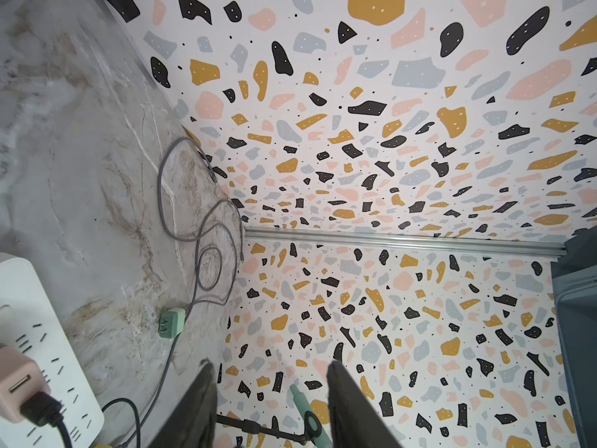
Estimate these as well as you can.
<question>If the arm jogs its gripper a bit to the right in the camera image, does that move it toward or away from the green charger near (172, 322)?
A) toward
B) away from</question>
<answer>B)</answer>
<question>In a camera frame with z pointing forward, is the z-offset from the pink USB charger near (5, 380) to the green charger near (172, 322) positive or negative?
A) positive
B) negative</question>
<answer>A)</answer>
